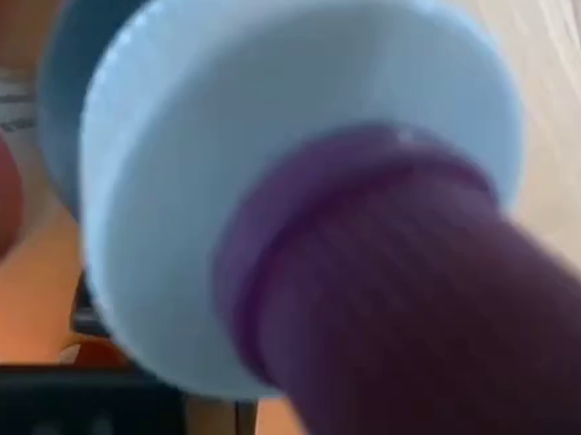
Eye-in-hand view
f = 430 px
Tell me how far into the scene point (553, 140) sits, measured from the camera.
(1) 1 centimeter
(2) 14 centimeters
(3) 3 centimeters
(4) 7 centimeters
2

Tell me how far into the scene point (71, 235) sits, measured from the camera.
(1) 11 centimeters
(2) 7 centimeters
1

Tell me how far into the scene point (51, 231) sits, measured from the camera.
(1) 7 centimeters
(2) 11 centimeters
2

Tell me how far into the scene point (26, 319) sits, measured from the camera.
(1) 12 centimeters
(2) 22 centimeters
1

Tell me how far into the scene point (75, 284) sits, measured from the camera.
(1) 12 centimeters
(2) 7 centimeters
1

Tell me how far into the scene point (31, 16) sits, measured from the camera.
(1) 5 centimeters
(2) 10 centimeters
2

